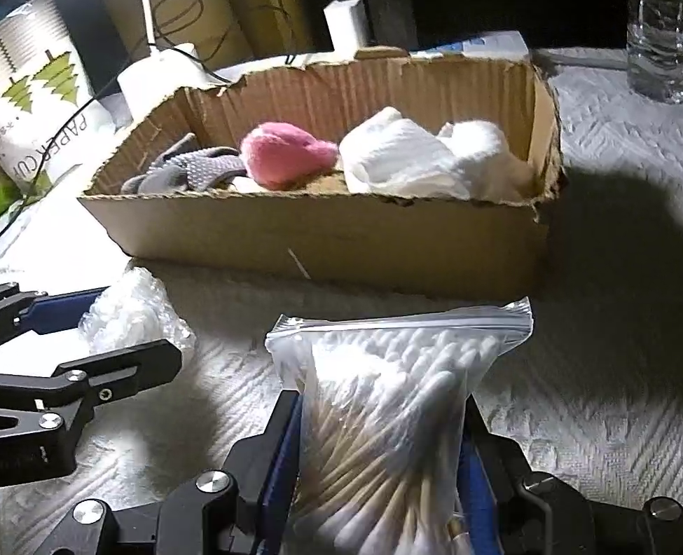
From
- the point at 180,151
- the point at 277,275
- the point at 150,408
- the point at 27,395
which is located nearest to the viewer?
the point at 27,395

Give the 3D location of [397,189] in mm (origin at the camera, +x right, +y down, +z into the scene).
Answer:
(20, -32, 152)

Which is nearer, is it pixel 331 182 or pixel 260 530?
pixel 260 530

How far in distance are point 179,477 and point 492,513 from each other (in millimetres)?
147

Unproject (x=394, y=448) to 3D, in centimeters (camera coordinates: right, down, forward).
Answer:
(1.2, 4.1, 9.7)

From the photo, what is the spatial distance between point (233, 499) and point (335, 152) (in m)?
0.189

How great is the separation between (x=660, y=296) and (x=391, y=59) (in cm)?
19.8

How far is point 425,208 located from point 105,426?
191mm

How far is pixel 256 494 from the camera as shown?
7.6cm

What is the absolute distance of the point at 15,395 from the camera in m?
0.113

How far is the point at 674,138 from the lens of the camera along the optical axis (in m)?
0.238

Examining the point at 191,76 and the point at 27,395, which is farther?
the point at 191,76

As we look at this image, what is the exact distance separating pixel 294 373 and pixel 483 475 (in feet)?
0.221

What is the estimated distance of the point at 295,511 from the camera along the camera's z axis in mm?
95

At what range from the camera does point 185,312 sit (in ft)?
0.765

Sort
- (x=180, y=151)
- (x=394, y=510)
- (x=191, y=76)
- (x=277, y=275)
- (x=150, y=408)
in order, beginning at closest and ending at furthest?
(x=394, y=510)
(x=150, y=408)
(x=277, y=275)
(x=180, y=151)
(x=191, y=76)

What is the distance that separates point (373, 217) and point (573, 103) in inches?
9.72

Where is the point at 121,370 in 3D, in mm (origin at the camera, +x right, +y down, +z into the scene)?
(-85, 35, 147)

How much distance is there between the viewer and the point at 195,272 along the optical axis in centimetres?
25.2

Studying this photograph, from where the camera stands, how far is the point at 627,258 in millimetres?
185

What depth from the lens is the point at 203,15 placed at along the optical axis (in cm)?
50.0

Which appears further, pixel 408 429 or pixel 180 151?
pixel 180 151

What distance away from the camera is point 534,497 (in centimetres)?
6.9
